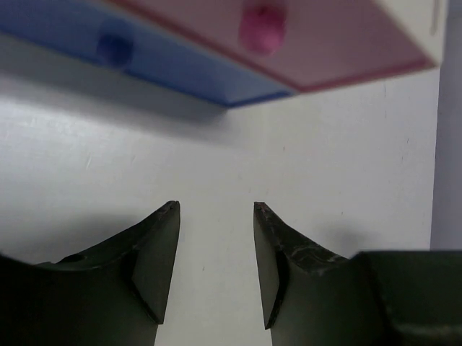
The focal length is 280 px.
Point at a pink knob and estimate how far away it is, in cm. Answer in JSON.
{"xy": [262, 30], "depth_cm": 11.2}
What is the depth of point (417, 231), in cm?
57.3
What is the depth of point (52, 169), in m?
0.177
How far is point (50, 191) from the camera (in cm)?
17.6
